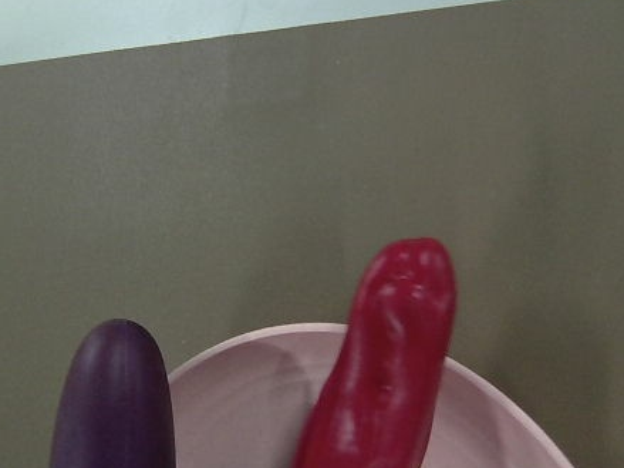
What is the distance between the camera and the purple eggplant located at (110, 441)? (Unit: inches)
8 inches
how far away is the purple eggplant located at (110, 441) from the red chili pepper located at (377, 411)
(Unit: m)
0.08 metres
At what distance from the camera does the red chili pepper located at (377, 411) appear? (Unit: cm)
21 centimetres
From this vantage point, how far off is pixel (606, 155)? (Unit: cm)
23 centimetres
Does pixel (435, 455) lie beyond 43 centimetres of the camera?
Nope
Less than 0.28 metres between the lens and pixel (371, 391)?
Yep
